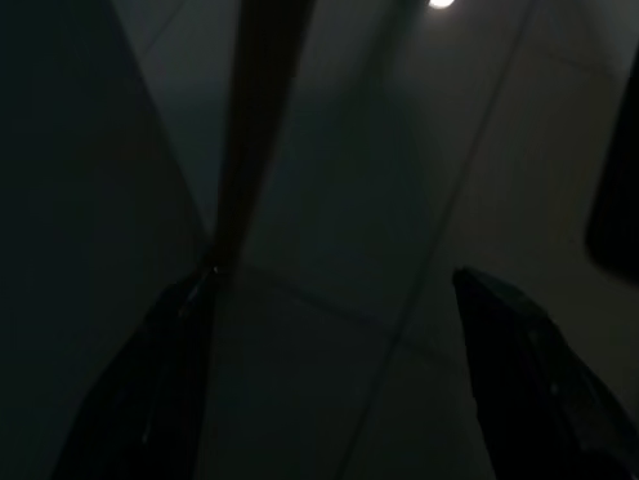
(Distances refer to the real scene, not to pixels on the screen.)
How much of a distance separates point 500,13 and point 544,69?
0.131 meters

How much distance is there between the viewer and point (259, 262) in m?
0.749

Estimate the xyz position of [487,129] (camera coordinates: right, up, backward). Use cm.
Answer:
(27.3, 18.0, -84.0)

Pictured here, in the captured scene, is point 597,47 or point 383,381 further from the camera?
point 597,47

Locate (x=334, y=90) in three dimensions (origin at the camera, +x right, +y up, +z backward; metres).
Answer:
(0.024, 0.244, -0.836)

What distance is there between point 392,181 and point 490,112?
21.0 centimetres

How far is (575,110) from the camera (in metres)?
0.858

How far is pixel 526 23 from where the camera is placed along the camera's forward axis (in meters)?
0.906

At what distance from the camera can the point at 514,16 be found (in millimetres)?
910

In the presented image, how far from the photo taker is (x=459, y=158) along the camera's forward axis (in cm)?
82.2

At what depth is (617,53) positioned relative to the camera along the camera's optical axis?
90.3cm

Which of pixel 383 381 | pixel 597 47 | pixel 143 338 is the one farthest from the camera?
pixel 597 47

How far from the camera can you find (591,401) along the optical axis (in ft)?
0.243

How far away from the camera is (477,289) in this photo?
102 mm

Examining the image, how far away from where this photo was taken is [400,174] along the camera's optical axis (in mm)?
807

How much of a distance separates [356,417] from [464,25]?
67.6 cm

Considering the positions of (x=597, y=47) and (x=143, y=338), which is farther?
(x=597, y=47)

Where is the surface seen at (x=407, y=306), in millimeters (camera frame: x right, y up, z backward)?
(124, -93, -737)

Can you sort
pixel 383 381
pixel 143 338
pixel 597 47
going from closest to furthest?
pixel 143 338, pixel 383 381, pixel 597 47

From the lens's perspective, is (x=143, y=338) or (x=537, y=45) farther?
(x=537, y=45)

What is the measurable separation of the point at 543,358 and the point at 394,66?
842 mm

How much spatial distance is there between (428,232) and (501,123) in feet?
0.770

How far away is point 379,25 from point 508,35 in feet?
0.747
